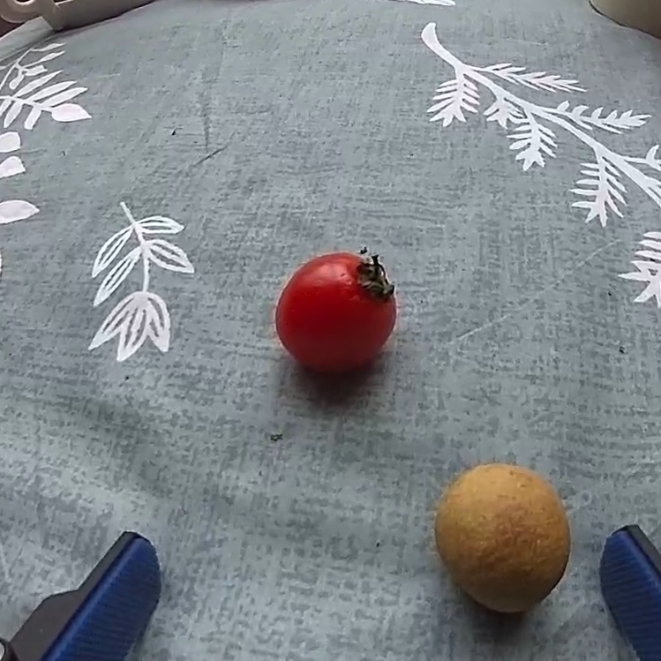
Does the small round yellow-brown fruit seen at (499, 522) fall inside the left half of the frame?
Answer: No.
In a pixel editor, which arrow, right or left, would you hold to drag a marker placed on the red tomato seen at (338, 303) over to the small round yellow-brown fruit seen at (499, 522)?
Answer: Right.
